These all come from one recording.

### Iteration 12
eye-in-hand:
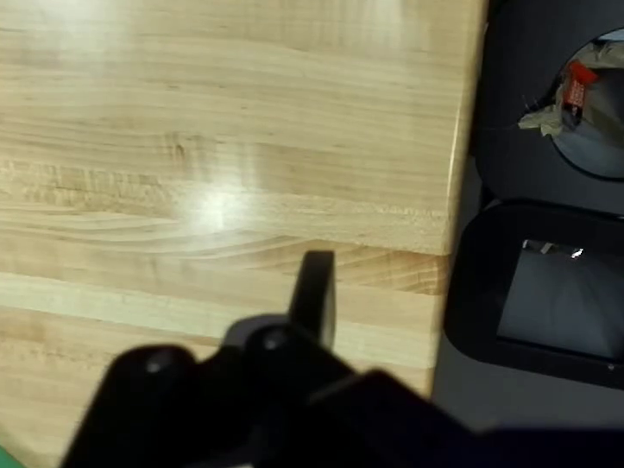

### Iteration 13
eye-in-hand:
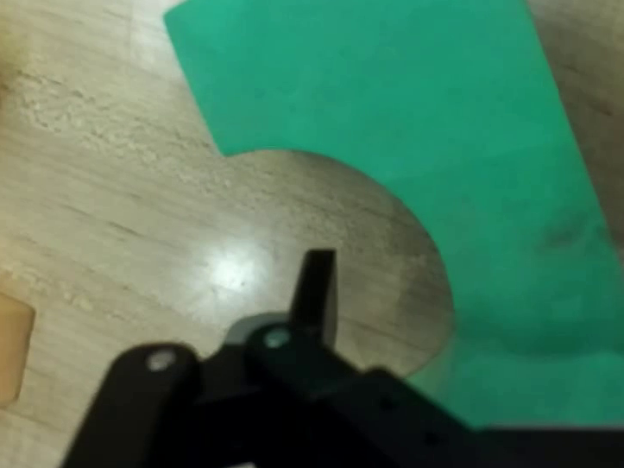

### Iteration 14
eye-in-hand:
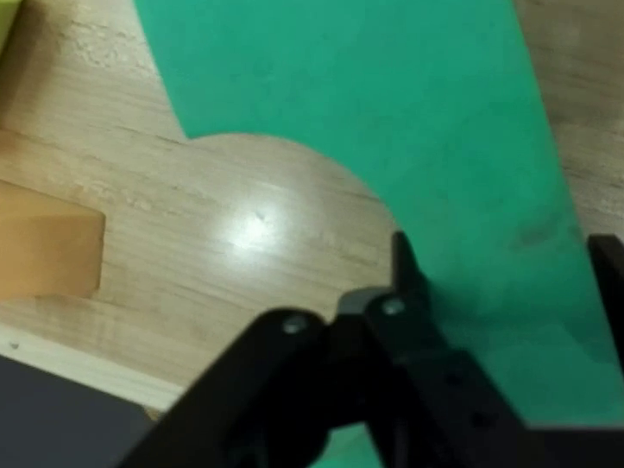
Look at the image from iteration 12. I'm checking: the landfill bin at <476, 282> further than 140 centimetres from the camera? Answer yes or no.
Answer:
no
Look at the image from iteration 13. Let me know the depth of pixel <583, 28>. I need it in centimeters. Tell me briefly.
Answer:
Approximately 15.3 centimetres.
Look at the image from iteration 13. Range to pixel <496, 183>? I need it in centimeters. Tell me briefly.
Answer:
13.4 centimetres from the camera.
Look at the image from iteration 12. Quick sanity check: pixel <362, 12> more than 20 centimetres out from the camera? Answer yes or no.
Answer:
yes
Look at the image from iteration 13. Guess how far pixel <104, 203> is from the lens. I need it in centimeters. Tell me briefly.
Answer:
It's about 21.6 centimetres away.
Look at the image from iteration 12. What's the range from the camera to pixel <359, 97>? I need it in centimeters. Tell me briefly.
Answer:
It's 29.7 centimetres away.
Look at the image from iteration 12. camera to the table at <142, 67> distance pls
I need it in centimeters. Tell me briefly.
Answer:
The camera is 31.7 centimetres from the table at <142, 67>.
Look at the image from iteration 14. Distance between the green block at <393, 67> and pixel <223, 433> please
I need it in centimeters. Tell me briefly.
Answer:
About 7.9 centimetres.
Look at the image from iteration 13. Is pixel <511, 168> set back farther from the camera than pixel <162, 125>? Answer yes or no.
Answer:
no
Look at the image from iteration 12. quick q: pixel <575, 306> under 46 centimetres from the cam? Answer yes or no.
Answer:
no
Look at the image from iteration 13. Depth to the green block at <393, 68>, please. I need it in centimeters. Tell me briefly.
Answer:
Its depth is about 13.6 centimetres.
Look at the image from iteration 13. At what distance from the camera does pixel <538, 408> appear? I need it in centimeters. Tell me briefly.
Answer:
Maybe 14.0 centimetres.
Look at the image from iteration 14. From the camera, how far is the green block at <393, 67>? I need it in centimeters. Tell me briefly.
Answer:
The depth is 13.1 centimetres.
